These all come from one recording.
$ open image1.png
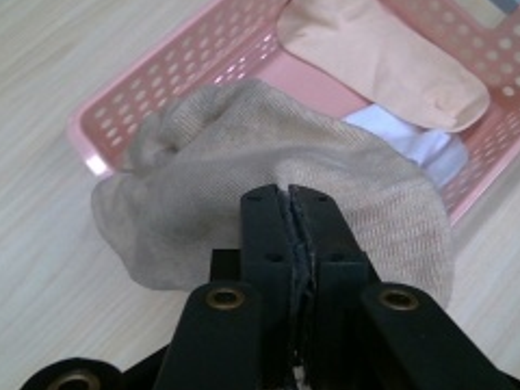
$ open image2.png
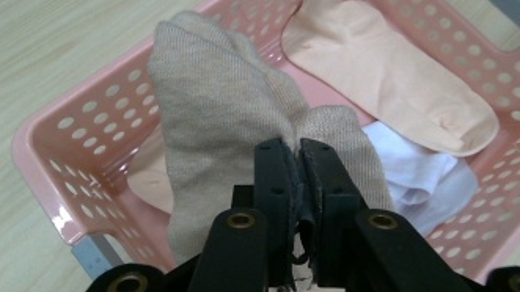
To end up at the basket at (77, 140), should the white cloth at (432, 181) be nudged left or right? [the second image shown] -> left
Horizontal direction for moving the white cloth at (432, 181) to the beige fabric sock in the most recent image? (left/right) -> left
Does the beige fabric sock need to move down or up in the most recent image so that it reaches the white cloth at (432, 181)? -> down
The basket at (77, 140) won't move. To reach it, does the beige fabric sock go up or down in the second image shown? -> down
